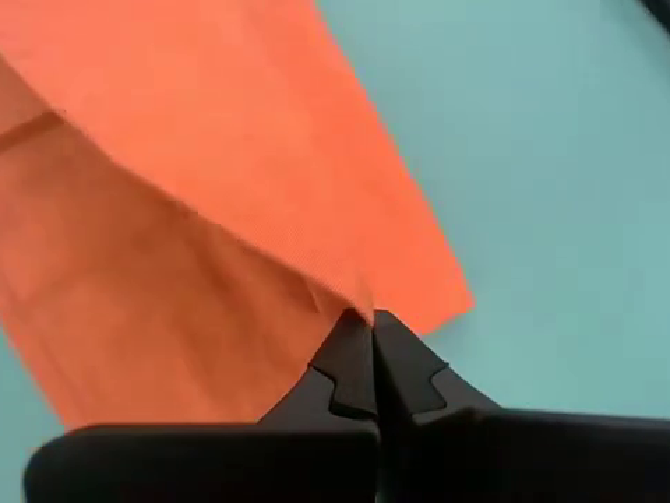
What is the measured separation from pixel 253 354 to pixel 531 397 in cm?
17.9

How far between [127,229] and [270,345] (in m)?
0.110

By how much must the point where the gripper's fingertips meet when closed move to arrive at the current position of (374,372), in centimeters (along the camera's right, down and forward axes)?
(0.2, 0.2, -2.9)

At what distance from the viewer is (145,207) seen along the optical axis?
0.269m

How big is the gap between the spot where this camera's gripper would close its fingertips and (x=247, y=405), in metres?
0.172

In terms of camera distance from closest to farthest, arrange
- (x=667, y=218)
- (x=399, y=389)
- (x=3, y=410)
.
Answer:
(x=399, y=389), (x=3, y=410), (x=667, y=218)

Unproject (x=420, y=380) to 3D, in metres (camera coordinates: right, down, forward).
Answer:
(0.013, 0.020, 0.070)

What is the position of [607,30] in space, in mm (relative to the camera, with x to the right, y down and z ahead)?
(217, -177, 369)

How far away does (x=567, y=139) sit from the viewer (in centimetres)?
34.1

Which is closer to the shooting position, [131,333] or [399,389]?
[399,389]

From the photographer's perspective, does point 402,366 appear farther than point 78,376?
No

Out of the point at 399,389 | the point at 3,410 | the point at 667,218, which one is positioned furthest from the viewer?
the point at 667,218

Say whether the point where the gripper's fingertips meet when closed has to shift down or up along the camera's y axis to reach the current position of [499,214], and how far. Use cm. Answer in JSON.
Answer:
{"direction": "up", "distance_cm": 4.5}

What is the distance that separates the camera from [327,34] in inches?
12.88

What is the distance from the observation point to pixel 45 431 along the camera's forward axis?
0.817ft

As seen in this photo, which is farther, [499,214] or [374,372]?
[499,214]

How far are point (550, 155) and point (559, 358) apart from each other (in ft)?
0.473

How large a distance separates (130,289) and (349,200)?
14.7 cm

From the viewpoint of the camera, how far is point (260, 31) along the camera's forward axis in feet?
1.016

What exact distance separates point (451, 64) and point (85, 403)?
33.5 cm

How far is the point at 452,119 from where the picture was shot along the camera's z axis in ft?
1.092

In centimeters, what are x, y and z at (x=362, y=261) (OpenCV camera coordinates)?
(1.7, 0.7, 29.3)

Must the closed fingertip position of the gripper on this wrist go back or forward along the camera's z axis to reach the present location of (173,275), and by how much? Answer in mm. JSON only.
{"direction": "forward", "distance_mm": 154}

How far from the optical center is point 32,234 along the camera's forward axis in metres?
0.260

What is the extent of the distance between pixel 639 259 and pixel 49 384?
1.285 feet

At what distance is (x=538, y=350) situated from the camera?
0.301 metres

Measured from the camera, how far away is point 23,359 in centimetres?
24.7
